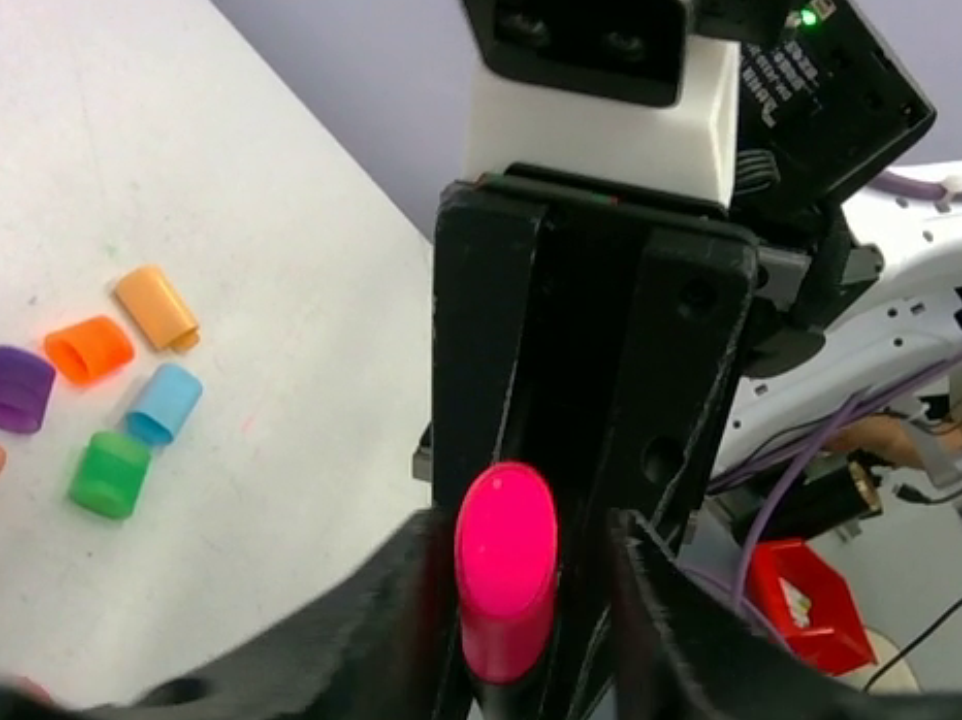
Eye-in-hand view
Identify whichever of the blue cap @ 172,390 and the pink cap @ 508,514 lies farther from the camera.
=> blue cap
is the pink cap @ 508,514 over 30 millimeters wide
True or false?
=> false
